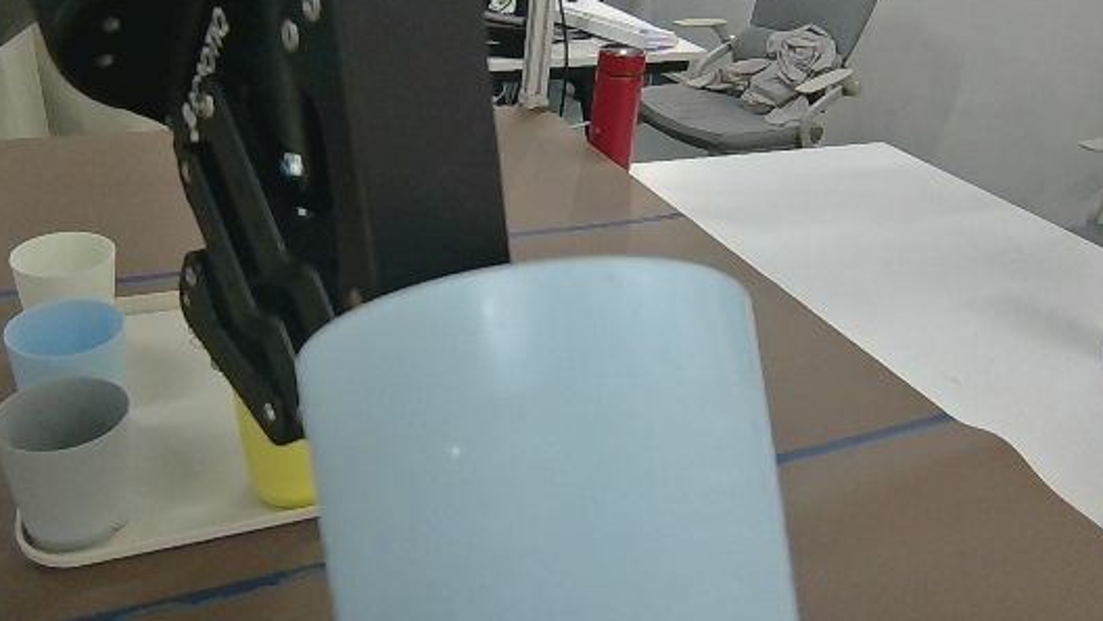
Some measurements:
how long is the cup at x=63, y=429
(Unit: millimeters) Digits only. 100
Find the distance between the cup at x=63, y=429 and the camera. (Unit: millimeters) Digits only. 604
